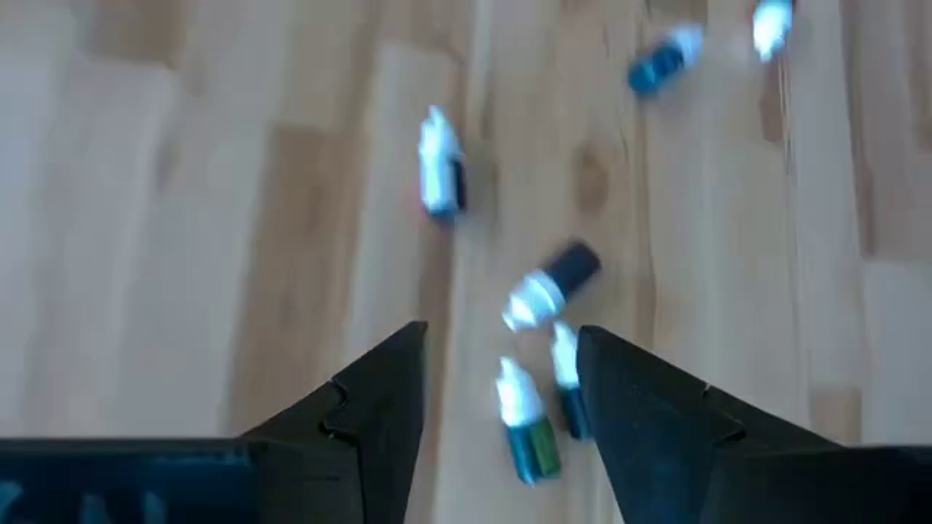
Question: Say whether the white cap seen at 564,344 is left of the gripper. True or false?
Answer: false

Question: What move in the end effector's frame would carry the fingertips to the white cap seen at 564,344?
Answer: right 1.3 inches, down 1.9 inches, forward 3.5 inches

